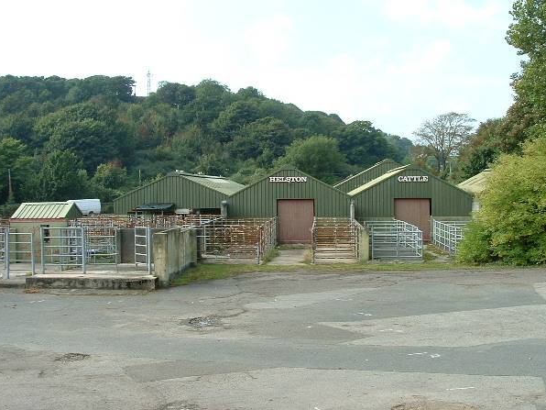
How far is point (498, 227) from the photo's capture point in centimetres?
2105

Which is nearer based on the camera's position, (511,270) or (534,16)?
(511,270)

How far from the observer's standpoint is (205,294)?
15.9 meters

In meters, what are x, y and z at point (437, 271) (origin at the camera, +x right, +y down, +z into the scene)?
(5.21, 2.09, 19.62)

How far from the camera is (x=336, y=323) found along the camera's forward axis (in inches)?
471

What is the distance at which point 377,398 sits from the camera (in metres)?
7.31

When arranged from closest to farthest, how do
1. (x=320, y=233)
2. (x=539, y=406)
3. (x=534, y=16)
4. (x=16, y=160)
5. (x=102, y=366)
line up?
(x=539, y=406)
(x=102, y=366)
(x=534, y=16)
(x=320, y=233)
(x=16, y=160)

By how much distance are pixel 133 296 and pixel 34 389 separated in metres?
7.84

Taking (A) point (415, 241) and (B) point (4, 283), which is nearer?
(B) point (4, 283)

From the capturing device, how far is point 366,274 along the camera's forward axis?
19057 mm

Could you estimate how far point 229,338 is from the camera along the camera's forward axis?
10851 mm

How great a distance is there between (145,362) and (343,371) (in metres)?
2.95

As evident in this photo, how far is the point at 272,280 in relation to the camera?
18.3m

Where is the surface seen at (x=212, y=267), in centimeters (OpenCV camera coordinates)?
(-208, 213, 2116)

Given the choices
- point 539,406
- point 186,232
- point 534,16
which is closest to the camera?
point 539,406

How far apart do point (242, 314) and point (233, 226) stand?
50.8 ft

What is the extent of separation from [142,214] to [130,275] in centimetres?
2162

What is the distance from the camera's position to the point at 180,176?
38.5 metres

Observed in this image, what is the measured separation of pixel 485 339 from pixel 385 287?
6091 mm

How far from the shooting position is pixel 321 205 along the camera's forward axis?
36058mm

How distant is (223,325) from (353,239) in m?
15.6

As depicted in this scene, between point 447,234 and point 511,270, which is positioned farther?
point 447,234

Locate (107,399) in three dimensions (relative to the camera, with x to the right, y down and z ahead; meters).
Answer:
(-2.01, 2.36, 7.53)
